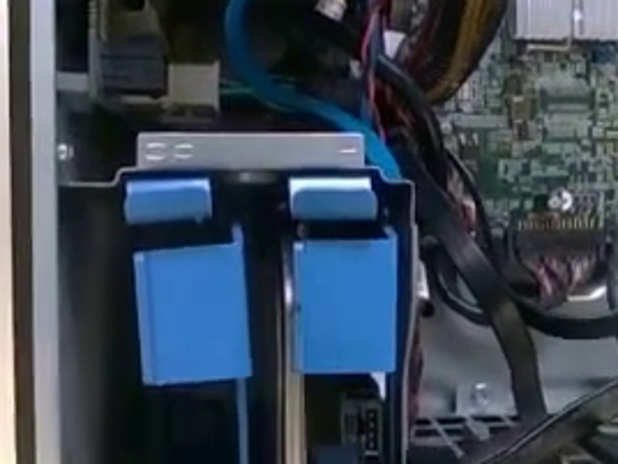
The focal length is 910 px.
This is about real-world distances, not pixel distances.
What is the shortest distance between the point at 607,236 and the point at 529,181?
3.5cm

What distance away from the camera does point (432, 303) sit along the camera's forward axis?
12.97 inches

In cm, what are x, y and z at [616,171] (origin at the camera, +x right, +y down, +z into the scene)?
(10.9, -2.1, 32.2)

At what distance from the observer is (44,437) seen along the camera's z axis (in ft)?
0.545

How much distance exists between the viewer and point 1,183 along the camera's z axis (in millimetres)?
328

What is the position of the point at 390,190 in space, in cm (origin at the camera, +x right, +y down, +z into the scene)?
(1.6, -0.8, 18.0)

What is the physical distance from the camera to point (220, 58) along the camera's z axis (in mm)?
237

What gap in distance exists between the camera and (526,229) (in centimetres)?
31.7

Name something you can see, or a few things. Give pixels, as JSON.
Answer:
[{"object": "connector", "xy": [367, 435]}]

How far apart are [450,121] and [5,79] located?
159mm

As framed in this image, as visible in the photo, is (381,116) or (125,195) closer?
(125,195)

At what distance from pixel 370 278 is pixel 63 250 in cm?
5.9

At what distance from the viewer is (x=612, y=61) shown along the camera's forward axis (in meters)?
0.317

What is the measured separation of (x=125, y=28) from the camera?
19.5 centimetres

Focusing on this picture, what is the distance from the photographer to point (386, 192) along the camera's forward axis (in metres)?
0.180

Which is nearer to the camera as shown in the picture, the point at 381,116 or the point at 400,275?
the point at 400,275

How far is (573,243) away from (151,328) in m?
0.189
